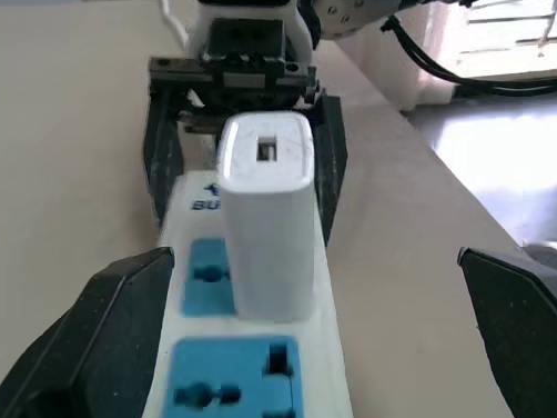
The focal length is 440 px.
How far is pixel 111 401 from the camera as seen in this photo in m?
0.065

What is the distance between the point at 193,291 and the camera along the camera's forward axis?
13.1cm

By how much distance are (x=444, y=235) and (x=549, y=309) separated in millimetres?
137

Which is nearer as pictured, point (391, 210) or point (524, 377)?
point (524, 377)

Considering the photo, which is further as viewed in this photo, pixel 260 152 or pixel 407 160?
pixel 407 160

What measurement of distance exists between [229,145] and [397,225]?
0.374 feet

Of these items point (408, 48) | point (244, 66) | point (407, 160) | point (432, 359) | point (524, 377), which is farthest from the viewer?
point (408, 48)

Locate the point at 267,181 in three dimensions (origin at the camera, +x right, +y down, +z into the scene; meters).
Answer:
(-0.003, -0.007, 0.108)

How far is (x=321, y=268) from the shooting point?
0.140 m

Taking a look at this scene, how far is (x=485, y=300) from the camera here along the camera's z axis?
0.092 m

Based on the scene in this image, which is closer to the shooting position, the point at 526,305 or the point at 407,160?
the point at 526,305

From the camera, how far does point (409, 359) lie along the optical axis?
0.489ft

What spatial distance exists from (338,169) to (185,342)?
9.7 centimetres

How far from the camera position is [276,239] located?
0.111m

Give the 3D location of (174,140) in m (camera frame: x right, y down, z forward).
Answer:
(-0.046, -0.030, 0.193)

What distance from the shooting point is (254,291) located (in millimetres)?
119

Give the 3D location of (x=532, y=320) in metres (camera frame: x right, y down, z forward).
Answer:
(0.044, 0.019, 0.075)

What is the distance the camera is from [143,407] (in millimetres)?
81

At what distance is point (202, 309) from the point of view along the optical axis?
12.6 cm

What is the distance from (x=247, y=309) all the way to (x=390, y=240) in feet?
0.325

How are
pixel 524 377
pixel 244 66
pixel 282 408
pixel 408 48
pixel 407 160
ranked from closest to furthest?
pixel 524 377 → pixel 282 408 → pixel 244 66 → pixel 407 160 → pixel 408 48

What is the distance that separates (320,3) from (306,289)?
20.7 cm

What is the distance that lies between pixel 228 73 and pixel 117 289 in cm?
13.9
